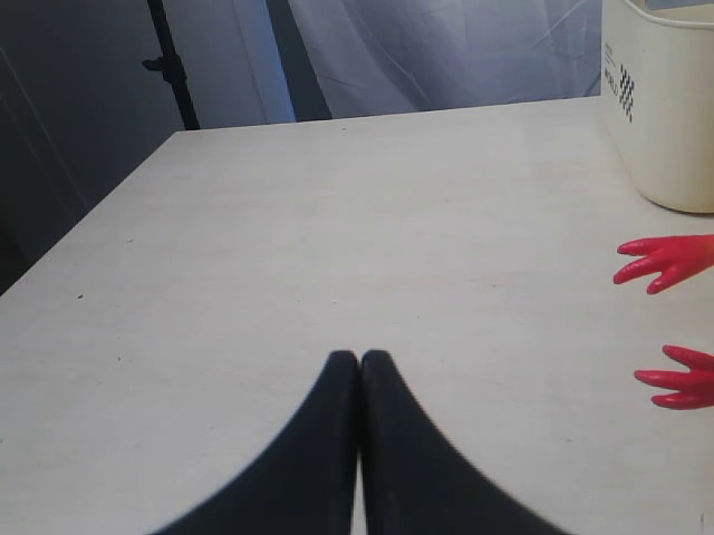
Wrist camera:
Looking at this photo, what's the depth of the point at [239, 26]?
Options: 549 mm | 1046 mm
1046 mm
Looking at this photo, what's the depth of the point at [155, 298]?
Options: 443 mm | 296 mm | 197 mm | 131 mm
443 mm
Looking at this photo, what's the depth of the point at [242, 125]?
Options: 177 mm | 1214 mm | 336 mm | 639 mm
1214 mm
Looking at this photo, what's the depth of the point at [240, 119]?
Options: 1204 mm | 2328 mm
1204 mm
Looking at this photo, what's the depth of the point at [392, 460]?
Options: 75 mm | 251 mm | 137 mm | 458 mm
75 mm
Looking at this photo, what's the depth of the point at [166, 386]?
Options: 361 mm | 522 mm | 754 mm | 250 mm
361 mm
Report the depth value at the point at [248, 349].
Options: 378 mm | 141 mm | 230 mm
378 mm
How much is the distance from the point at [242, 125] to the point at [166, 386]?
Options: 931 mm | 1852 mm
931 mm
